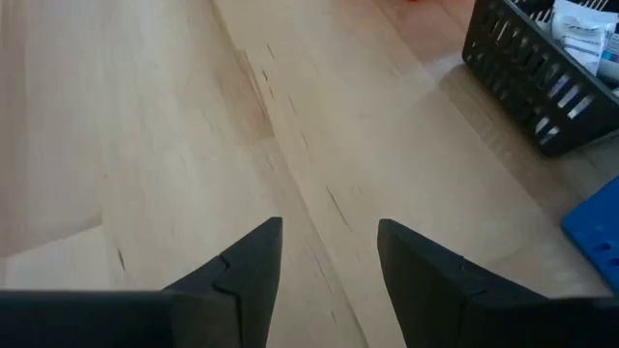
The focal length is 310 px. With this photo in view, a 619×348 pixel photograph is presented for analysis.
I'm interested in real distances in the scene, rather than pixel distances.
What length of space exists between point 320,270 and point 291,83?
0.114m

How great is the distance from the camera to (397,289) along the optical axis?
0.090 m

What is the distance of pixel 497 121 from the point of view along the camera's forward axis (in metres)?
0.187

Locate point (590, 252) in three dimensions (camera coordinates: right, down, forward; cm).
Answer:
(12.9, 3.5, 14.2)

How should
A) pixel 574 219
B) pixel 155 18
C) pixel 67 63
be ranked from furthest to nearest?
pixel 155 18 → pixel 67 63 → pixel 574 219

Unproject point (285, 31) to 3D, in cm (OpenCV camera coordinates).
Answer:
(-1.5, -10.0, 21.7)

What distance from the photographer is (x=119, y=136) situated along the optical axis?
0.170 m

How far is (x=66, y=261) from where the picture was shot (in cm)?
13.8

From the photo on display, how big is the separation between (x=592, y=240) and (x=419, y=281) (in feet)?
0.380

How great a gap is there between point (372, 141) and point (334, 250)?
66 millimetres

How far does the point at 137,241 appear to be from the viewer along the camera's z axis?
0.471 ft

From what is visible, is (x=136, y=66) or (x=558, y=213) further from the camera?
(x=136, y=66)

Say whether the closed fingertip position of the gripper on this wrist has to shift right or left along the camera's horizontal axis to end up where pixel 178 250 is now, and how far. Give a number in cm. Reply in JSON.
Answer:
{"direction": "left", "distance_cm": 6.9}

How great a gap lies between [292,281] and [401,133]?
0.102 metres

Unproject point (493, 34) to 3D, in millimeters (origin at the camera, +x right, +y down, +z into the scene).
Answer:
(103, -78, 171)

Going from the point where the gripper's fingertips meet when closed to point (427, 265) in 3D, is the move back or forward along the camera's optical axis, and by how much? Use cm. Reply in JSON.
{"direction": "back", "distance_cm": 3.6}

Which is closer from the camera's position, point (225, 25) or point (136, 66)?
point (136, 66)

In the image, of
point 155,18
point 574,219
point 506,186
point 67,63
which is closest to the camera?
point 574,219

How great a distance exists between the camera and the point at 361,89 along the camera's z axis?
0.638 feet

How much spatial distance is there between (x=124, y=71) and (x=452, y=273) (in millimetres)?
210

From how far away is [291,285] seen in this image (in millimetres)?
137

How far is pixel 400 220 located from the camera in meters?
0.154

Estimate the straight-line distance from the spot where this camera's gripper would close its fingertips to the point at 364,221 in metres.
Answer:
0.048

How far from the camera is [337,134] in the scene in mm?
177

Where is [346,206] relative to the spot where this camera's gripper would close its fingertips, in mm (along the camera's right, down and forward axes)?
(9, -3, 47)

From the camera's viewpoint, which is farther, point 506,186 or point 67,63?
point 67,63

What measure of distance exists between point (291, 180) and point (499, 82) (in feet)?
0.445
